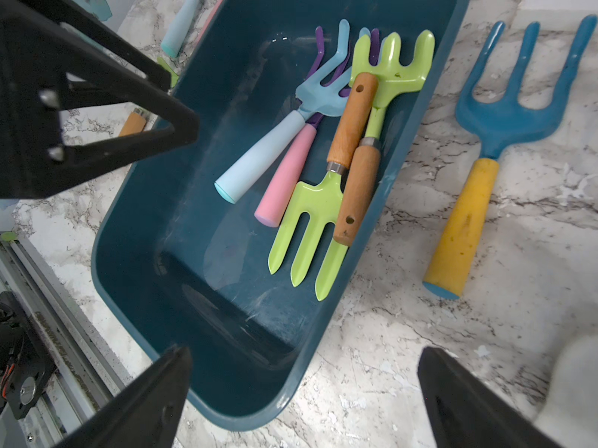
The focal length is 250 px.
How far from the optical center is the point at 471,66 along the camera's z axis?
227 millimetres

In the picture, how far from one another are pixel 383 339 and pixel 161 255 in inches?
10.06

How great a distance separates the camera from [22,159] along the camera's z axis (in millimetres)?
85

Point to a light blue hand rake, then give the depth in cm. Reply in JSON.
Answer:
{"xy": [270, 151], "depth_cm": 22.3}

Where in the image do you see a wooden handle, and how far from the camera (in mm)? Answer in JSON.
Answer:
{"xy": [361, 96], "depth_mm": 213}

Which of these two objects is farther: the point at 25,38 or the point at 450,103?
the point at 450,103

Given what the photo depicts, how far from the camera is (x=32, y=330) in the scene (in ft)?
1.187

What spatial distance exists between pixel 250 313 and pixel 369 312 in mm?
111

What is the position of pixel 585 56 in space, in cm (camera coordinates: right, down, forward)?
(22.4, -12.3, 19.7)

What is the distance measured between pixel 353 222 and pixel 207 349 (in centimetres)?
15.9

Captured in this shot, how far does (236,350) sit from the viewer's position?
8.93 inches

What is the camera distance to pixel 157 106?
113mm

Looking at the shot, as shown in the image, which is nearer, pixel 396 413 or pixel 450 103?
pixel 396 413

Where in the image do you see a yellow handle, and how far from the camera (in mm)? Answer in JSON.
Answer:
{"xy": [480, 174], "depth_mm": 187}

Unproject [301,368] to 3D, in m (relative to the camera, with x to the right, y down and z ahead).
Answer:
(0.001, 0.072, 0.135)

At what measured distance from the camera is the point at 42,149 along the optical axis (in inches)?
3.47

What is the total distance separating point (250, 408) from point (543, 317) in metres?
0.201

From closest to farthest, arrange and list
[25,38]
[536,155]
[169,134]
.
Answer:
1. [25,38]
2. [169,134]
3. [536,155]

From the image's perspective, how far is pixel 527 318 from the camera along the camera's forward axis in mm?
171

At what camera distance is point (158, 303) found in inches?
9.62
